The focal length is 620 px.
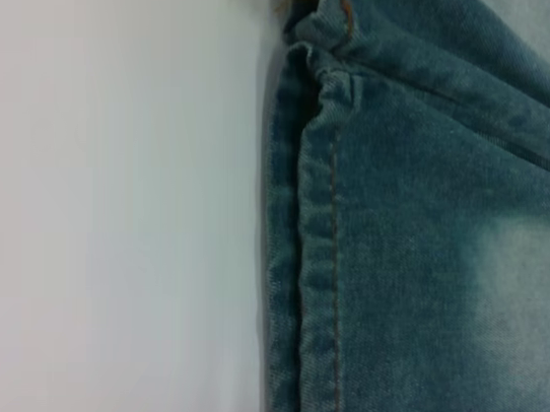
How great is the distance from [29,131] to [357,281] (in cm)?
11.3

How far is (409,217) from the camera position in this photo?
22.8 centimetres

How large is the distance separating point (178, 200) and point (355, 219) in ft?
0.21

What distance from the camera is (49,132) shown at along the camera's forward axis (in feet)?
0.52

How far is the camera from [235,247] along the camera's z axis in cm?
18.7

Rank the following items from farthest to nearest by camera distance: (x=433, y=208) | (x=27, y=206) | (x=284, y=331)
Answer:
(x=433, y=208)
(x=284, y=331)
(x=27, y=206)

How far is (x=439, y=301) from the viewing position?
9.27 inches

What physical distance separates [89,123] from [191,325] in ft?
0.20

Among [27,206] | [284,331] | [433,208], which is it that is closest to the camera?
[27,206]

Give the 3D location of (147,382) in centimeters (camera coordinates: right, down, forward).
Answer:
(-3.4, 4.7, 16.5)

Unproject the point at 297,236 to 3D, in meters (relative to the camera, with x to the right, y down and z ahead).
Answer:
(0.007, 0.010, 0.198)

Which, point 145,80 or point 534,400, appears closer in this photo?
point 145,80

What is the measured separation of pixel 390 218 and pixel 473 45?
0.08m

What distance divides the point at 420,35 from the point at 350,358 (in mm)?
125

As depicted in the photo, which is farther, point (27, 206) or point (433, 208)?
point (433, 208)

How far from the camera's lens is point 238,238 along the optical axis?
0.19 meters

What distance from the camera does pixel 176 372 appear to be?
170 mm

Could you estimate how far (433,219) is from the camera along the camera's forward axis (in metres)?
0.24

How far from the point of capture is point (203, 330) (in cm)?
17.7

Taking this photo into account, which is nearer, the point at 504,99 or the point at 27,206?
the point at 27,206

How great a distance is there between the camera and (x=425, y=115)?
225 mm

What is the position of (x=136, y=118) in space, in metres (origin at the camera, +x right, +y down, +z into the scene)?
(-0.038, -0.024, 0.172)
